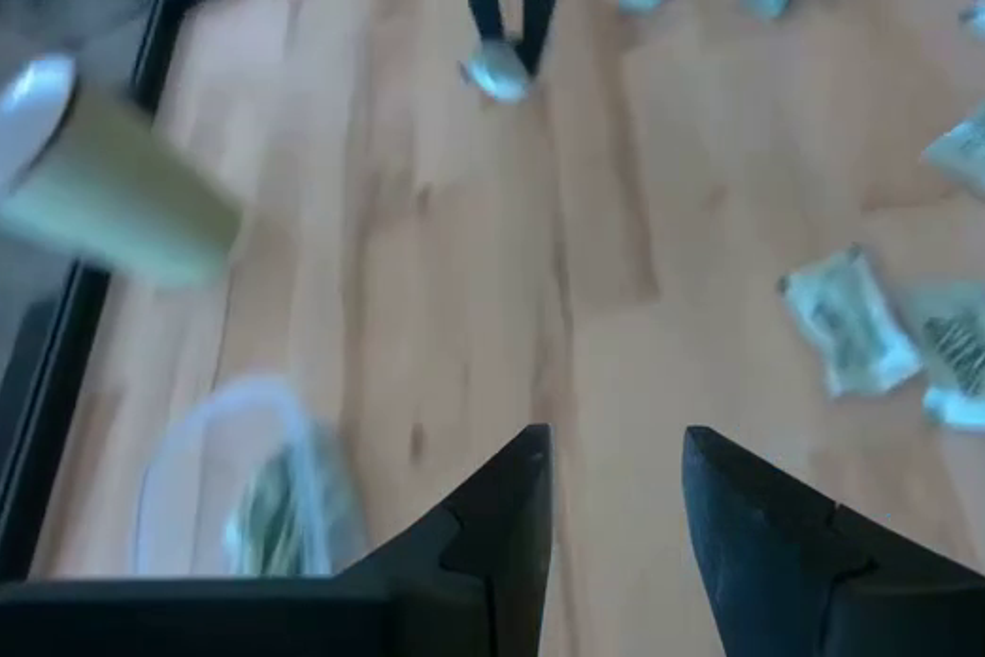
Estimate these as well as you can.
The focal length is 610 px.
How far is the fingertip position from the white sachet at (833, 295)?
roughly 0.167 m

